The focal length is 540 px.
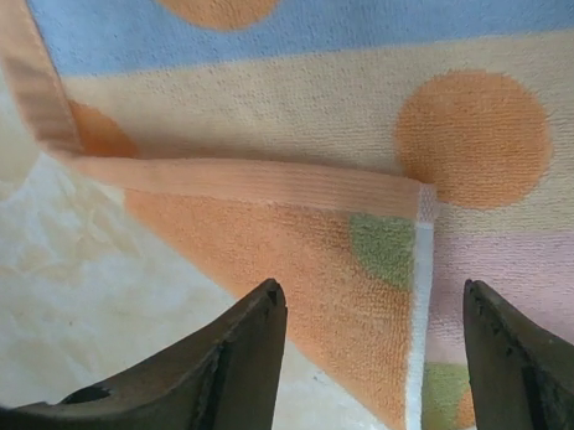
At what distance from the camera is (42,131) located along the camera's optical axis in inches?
8.28

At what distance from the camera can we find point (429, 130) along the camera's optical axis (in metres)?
0.160

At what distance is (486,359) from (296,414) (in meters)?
0.139

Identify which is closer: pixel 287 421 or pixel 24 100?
pixel 24 100

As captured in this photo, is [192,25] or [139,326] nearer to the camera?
[192,25]

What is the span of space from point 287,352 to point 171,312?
0.166 ft

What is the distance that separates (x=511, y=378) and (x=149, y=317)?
0.175 meters

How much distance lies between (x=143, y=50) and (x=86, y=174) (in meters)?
0.051

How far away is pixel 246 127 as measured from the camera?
0.595ft

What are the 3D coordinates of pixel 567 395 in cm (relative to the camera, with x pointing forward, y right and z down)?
(6.8, 3.8, 2.5)

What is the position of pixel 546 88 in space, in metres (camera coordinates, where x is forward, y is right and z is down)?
(0.143, 0.074, -0.036)

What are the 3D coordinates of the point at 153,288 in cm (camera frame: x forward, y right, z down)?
(22.8, -5.3, 3.0)

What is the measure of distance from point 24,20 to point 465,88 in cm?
14.6

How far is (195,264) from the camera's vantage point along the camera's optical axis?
0.208 metres

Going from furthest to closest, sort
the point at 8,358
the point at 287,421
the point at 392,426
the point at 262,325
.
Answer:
the point at 8,358, the point at 287,421, the point at 392,426, the point at 262,325

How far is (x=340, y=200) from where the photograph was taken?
0.564 ft

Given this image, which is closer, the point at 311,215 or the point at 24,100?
the point at 311,215

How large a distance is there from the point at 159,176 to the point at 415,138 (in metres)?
0.088

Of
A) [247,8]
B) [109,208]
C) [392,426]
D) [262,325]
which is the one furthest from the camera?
[109,208]

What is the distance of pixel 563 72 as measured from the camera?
0.140 metres

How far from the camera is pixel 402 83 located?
15.7 cm

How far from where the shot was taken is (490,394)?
0.355ft

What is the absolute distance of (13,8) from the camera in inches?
7.56
